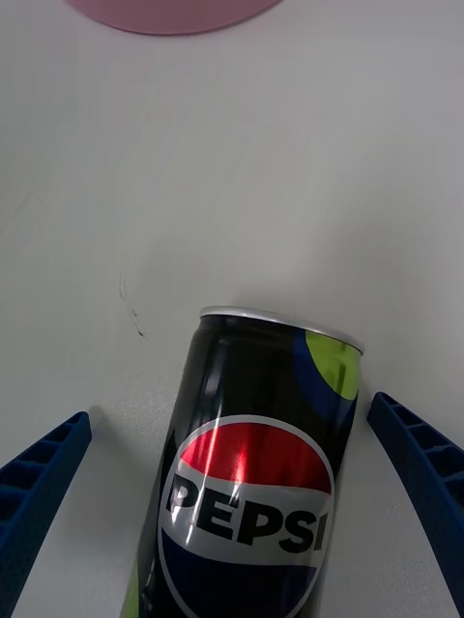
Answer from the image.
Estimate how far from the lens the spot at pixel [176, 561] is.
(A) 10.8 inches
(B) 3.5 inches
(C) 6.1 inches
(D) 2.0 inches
(B) 3.5 inches
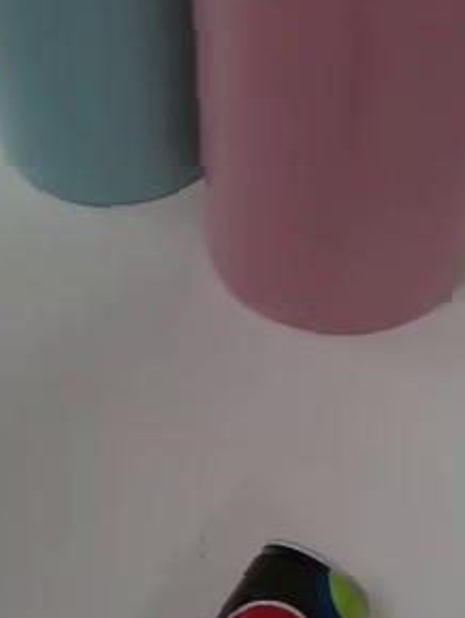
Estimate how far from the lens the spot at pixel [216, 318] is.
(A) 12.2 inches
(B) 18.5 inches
(B) 18.5 inches
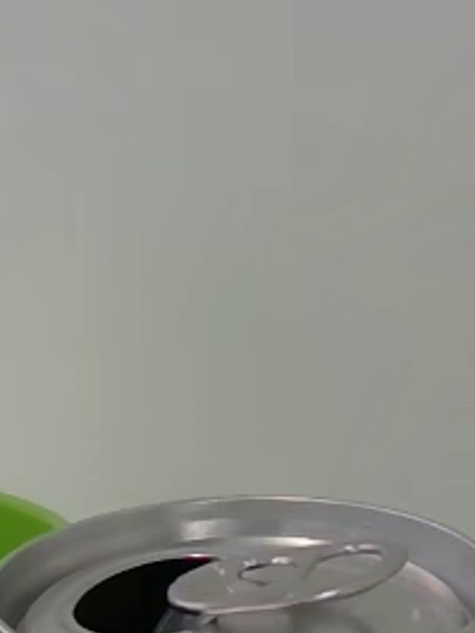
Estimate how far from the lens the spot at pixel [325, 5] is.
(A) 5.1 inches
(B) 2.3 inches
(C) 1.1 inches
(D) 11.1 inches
(D) 11.1 inches
